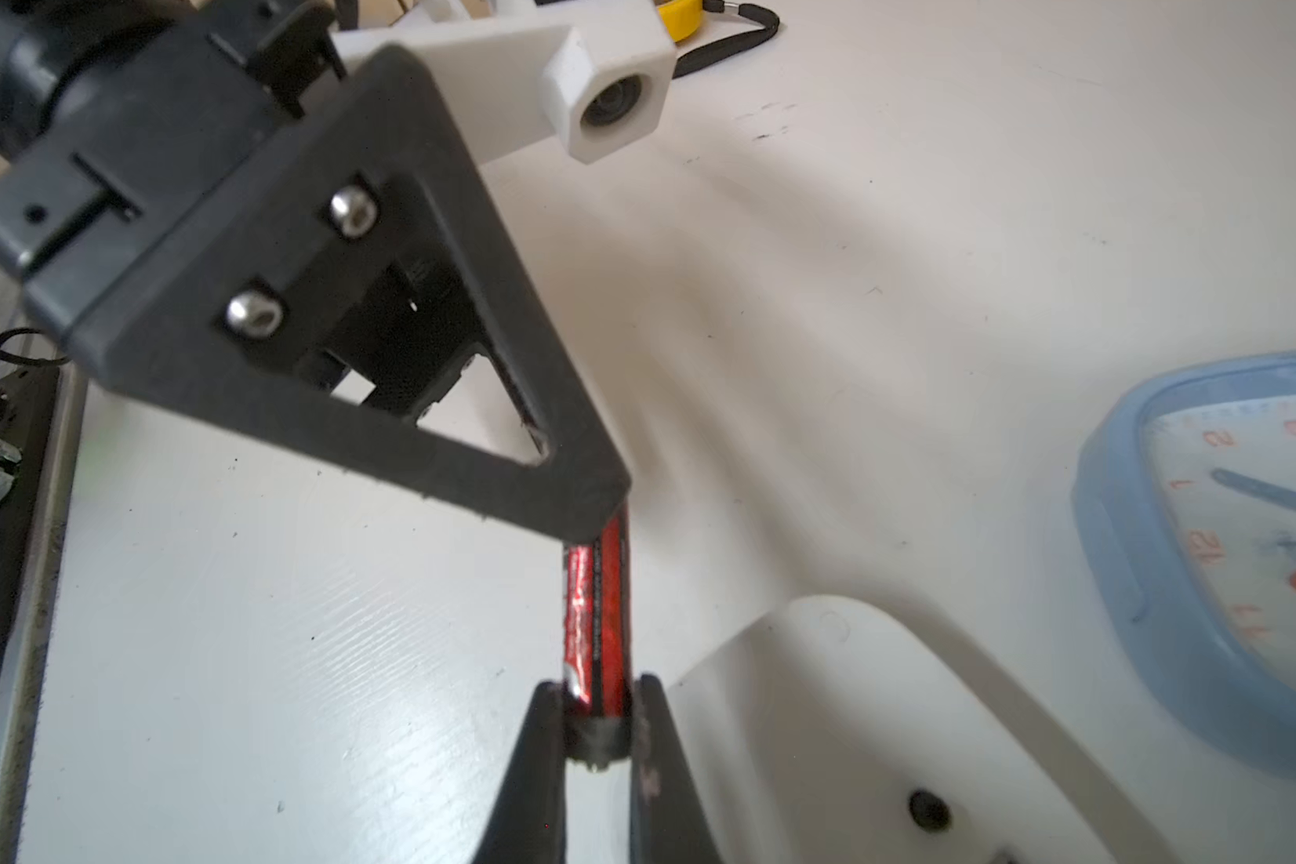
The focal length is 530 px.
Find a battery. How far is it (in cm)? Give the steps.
Location: (597, 611)
Edges: (564, 638), (631, 637)
Span in pixels = √((631 − 564)² + (638 − 637)²) = 67 px
Real span ≈ 1.2 cm
Depth = focal length × real span / span in pixels = 530 × 1.2 / 67 = 9.5 cm
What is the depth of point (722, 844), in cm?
11.3
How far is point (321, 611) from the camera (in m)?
0.210
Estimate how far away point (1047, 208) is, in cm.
22.7
